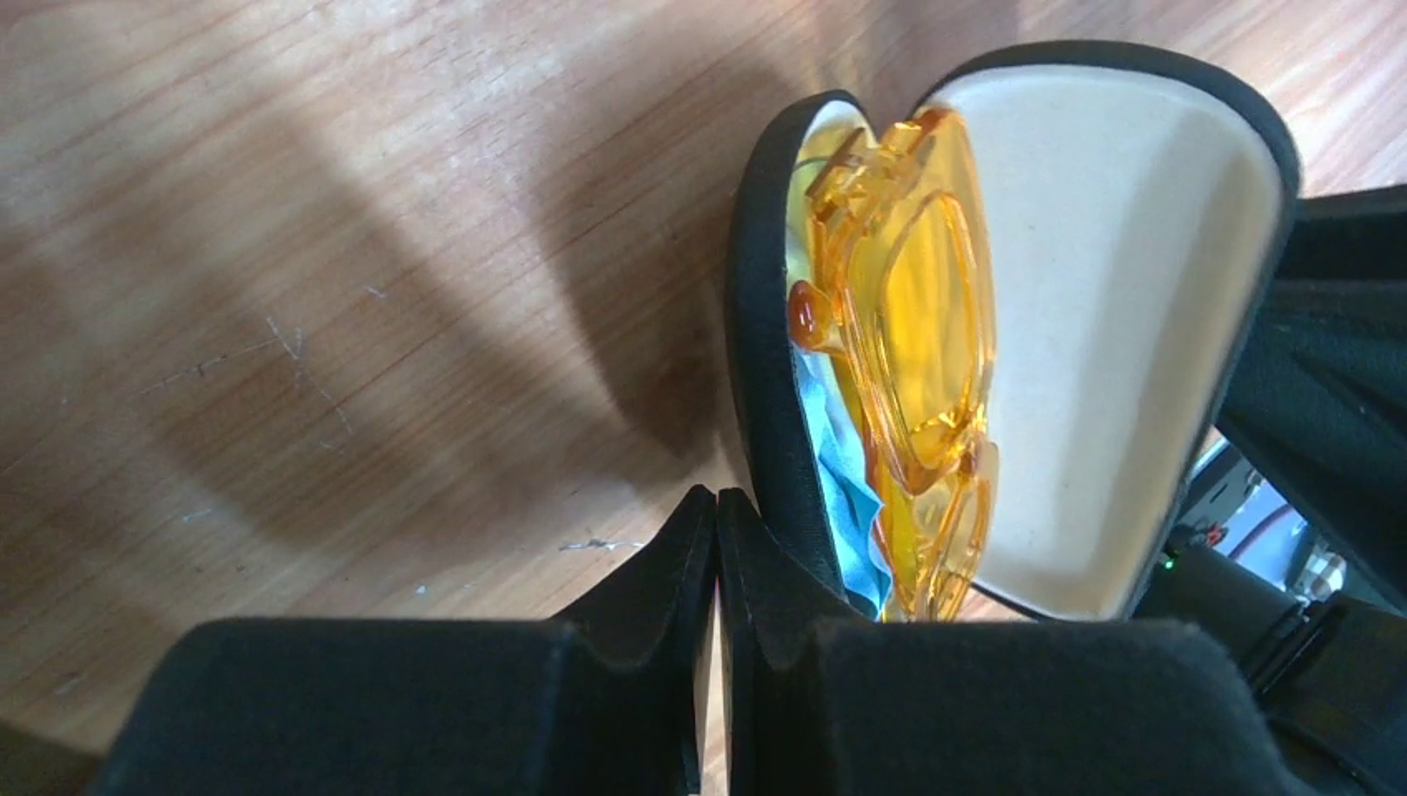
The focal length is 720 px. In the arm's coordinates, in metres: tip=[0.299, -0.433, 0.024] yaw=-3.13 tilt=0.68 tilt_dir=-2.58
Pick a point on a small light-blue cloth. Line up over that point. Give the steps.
Small light-blue cloth: at (830, 465)
Spot straight below the gripper: (686, 469)
Gap right in the picture ≈ 0.000 m
Gap up in the picture ≈ 0.027 m
Picture right, in the arm's axes = (cos(yaw), sin(yaw)) = (cos(-3.13), sin(-3.13)) = (-1.000, -0.012)
Picture up, in the arm's axes = (-sin(yaw), cos(yaw)) = (0.012, -1.000)
Move = gap right × picture right + gap up × picture up = 0.000 × (-1.000, -0.012) + 0.027 × (0.012, -1.000) = (0.000, -0.027) m
Target = tip + move = (0.299, -0.433) + (0.000, -0.027) = (0.299, -0.460) m
Length of the move = √(0.000² + (-0.027)²) = 0.027 m
Lined up before the move (within 0.02 m)? 0.027 ≥ 0.02, so no
